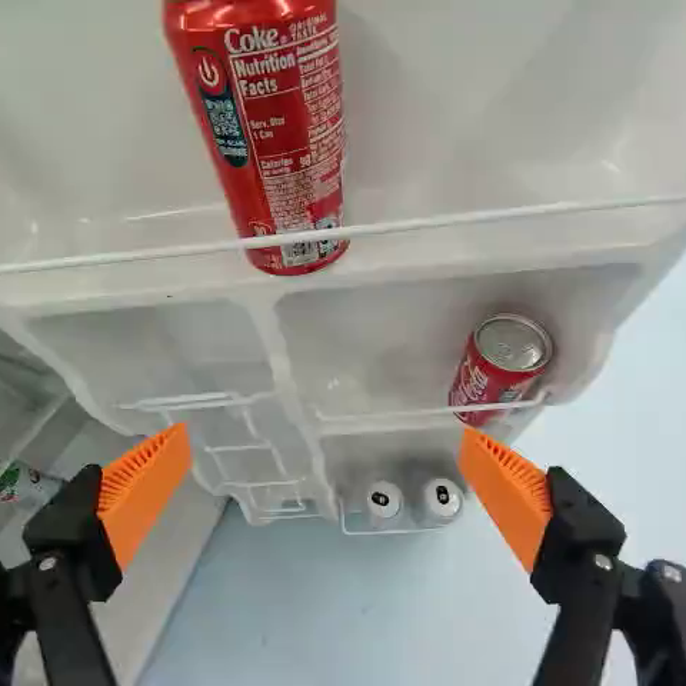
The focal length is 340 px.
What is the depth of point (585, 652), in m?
0.08
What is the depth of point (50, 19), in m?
0.13
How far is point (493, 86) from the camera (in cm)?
16.0
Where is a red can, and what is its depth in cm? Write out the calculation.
Pixel: (273, 136)
Edge pixels: (196, 119), (342, 111)
Apparent size = √((342 − 196)² + (119 − 111)²) = 146 px
Actual size ≈ 5.2 cm
Depth = focal length × actual size / apparent size = 340 × 5.2 / 146 = 12.1 cm
